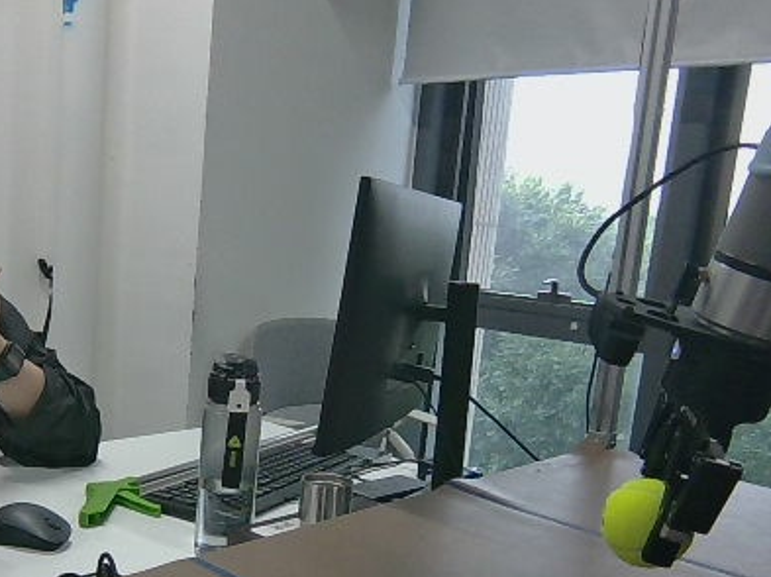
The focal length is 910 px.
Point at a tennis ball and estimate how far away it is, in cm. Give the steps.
Pixel: (630, 513)
Edge pixels: (626, 562), (637, 479)
Apparent size = sqrt((637 - 626)^2 + (562 - 479)^2) = 84 px
Real size ≈ 6.1 cm
Depth = focal length * real size / apparent size = 910 * 6.1 / 84 = 66.1 cm
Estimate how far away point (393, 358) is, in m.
1.204
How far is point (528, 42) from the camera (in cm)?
258.1
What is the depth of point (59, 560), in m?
1.025
